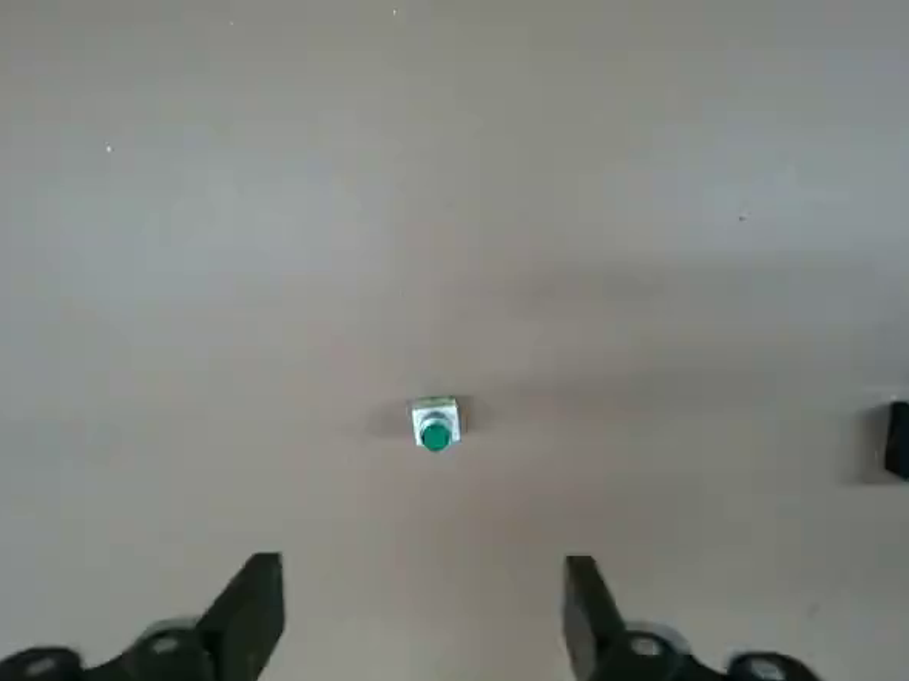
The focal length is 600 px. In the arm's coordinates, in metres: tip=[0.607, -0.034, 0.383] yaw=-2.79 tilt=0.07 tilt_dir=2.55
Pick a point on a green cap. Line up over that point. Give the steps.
Green cap: at (435, 426)
Spot straight below the gripper: (439, 359)
Gap right in the image ≈ -0.003 m
Gap up in the image ≈ -0.048 m
Image right, in the arm's axes = (cos(yaw), sin(yaw)) = (cos(-2.79), sin(-2.79)) = (-0.939, -0.344)
Image up, in the arm's axes = (-sin(yaw), cos(yaw)) = (0.344, -0.939)
Move = gap right × image right + gap up × image up = -0.003 × (-0.939, -0.344) + (-0.048) × (0.344, -0.939) = (-0.014, 0.046) m
New position = tip + move = (0.607, -0.034) + (-0.014, 0.046) = (0.593, 0.012) m
Length of the move = √((-0.014)² + 0.046²) = 0.048 m
Lined up to begin with (within 0.02 m)? 0.048 ≥ 0.02, so no
